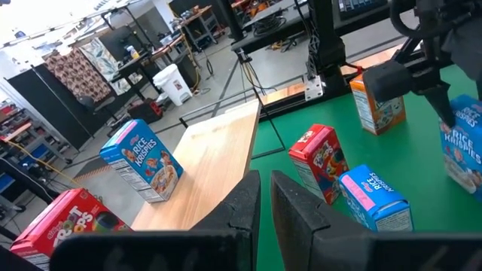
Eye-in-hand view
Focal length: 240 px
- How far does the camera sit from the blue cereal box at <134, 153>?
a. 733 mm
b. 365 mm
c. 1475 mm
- b
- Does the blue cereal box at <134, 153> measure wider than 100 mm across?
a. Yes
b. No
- b
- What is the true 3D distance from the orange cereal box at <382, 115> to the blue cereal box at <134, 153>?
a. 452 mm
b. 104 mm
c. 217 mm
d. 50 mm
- a
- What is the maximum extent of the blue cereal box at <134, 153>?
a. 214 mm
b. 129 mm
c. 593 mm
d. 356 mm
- b
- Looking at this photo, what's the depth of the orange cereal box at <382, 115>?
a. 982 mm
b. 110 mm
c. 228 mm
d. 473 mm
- d
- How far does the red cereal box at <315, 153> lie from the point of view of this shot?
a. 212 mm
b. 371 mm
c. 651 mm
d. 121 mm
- b
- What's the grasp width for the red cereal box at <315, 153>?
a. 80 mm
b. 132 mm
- a
